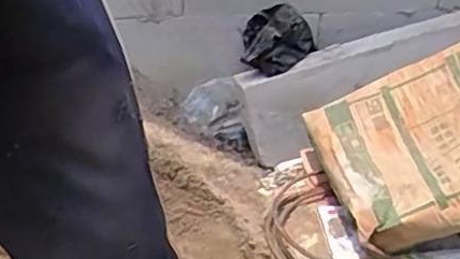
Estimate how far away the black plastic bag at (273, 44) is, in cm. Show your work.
Edge pixels: (243, 62), (305, 18)
Actual size ~ 15.9 cm
Size in pixels = sqrt((305 - 243)**2 + (62 - 18)**2) = 76 px
Focal length ~ 640 px
Depth = focal length * actual size / size in pixels = 640 * 15.9 / 76 = 133.9 cm
